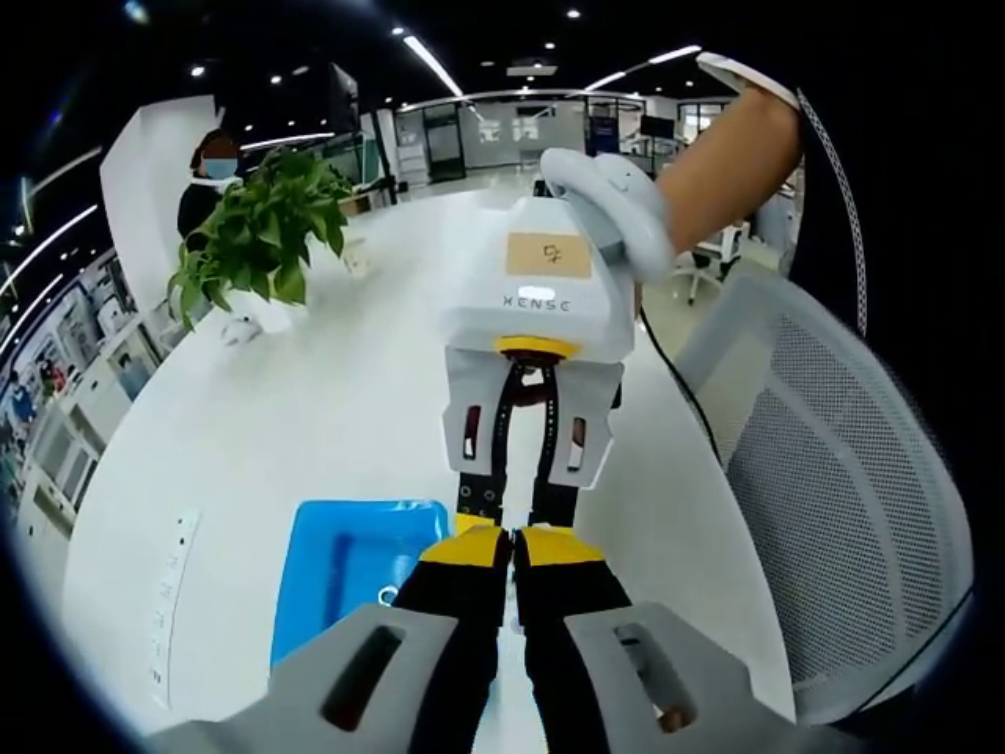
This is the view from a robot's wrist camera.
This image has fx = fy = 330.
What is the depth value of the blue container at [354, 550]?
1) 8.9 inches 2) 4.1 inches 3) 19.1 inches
1) 8.9 inches
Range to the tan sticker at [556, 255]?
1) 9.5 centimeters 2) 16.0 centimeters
1) 9.5 centimeters
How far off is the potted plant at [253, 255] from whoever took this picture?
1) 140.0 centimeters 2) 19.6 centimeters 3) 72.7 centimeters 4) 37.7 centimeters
4) 37.7 centimeters
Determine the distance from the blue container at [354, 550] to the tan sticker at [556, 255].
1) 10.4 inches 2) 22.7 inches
1) 10.4 inches
